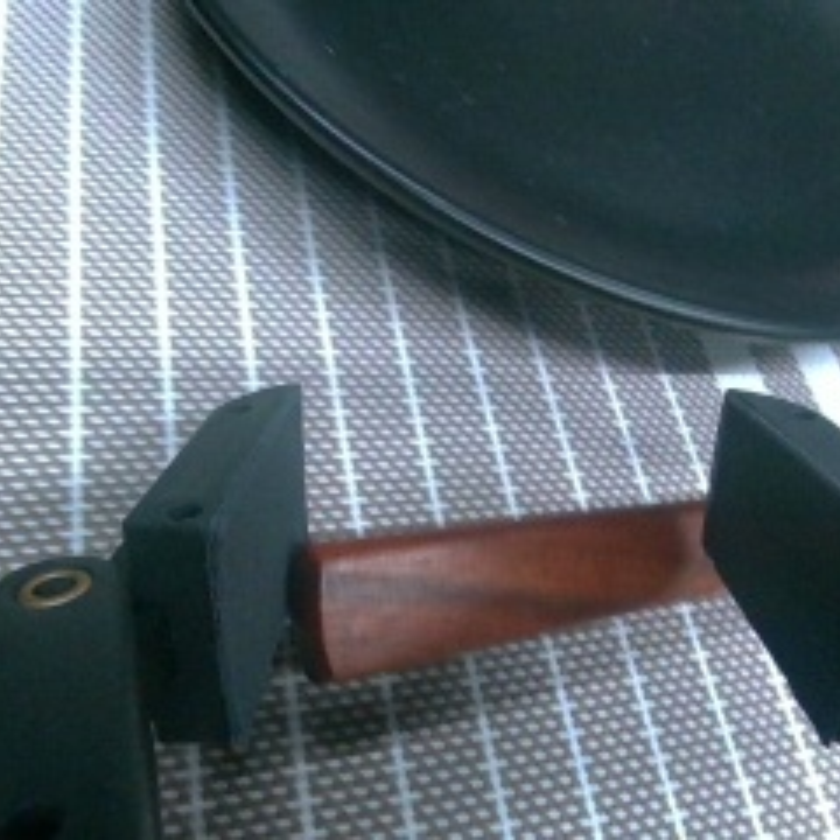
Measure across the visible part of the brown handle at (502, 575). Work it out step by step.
Actual size ≈ 1.6 cm
Endpoints: (493, 526), (515, 640)
Size in pixels = √((515 - 493)² + (640 - 526)²) = 116 px
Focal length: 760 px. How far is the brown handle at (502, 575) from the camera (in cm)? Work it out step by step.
Distance from the camera = focal length × actual size / size in pixels = 760 × 1.6 / 116 = 10.5 cm
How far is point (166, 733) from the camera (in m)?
0.072
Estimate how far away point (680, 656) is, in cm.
12.0
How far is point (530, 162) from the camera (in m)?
0.153
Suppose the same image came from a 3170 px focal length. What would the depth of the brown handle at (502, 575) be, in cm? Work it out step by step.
Distance from the camera = focal length × actual size / size in pixels = 3170 × 1.6 / 116 = 43.7 cm
